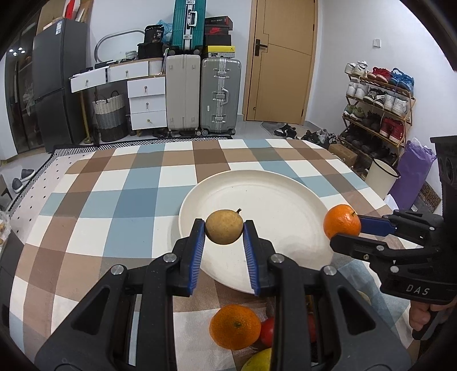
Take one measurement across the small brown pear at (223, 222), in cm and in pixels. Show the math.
Actual size ~ 2.6 cm
Edge pixels: (223, 209), (225, 245)
Size in pixels = sqrt((225 - 223)**2 + (245 - 209)**2) = 36 px
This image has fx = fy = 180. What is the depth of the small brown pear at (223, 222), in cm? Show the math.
Depth = focal length * actual size / size in pixels = 180 * 2.6 / 36 = 13.0 cm
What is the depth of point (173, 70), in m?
1.436
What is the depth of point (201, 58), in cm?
151.7
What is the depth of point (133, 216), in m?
0.270
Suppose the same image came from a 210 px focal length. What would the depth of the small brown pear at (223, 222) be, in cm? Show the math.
Depth = focal length * actual size / size in pixels = 210 * 2.6 / 36 = 15.2 cm
